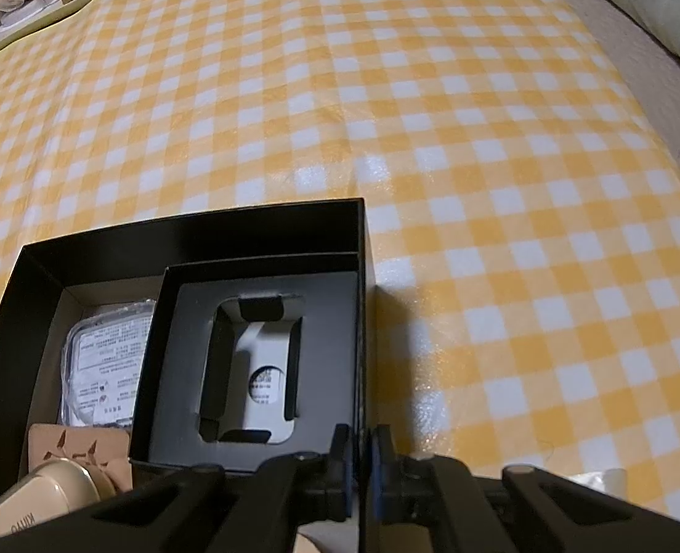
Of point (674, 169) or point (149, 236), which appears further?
point (674, 169)

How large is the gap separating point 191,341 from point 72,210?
19.4 cm

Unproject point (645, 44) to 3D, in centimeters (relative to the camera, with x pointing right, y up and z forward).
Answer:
(30.3, 24.8, 34.7)

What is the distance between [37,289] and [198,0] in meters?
0.389

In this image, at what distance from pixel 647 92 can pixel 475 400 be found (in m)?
0.321

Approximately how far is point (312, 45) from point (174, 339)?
0.918 feet

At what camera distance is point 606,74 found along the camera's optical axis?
32.0 centimetres

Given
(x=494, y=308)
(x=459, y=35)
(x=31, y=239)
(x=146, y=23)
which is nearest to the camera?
(x=494, y=308)

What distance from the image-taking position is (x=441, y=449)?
0.635 ft

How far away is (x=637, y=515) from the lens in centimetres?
5.5

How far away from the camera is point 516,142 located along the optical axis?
0.935 feet

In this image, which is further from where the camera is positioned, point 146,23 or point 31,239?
point 146,23

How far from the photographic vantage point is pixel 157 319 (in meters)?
0.208

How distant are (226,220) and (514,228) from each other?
160mm

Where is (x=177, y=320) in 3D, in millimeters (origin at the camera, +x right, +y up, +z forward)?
(-80, -20, 213)

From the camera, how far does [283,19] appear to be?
38.9cm

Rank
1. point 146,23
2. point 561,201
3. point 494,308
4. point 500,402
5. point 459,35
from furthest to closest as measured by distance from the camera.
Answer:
1. point 146,23
2. point 459,35
3. point 561,201
4. point 494,308
5. point 500,402

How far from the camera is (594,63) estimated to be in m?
0.327

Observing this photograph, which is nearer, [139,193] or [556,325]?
[556,325]

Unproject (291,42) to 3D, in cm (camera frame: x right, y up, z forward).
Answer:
(-4.5, 20.8, 36.8)

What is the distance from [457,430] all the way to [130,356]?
178 mm

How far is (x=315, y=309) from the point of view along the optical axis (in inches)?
8.04

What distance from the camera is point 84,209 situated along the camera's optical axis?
0.311m
